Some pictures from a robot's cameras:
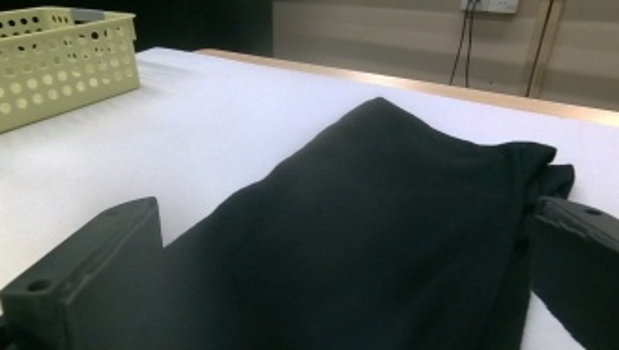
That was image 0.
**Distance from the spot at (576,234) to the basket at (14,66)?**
About 0.460 m, straight-line.

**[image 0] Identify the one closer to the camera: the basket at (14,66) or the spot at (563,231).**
The spot at (563,231) is closest.

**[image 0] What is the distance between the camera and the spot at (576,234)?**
Close to 0.078 m.

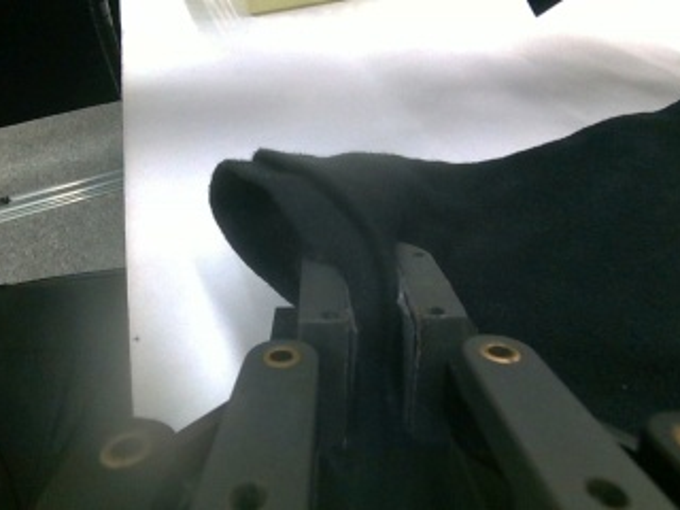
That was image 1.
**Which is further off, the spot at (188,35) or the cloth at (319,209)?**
The spot at (188,35) is more distant.

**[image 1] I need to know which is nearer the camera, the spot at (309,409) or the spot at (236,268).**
Going with the spot at (309,409).

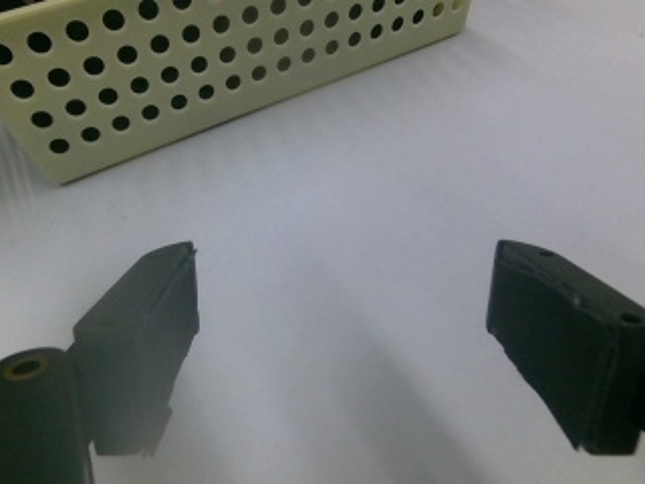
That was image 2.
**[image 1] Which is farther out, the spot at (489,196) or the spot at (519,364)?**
That's the spot at (489,196).

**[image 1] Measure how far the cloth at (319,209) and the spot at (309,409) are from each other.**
0.063 m

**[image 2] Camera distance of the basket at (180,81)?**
Maybe 0.212 m.

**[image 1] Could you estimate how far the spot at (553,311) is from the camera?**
The spot at (553,311) sits about 0.136 m away.

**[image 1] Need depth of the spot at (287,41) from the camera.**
0.289 m or so.

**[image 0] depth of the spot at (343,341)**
I'd say 0.172 m.

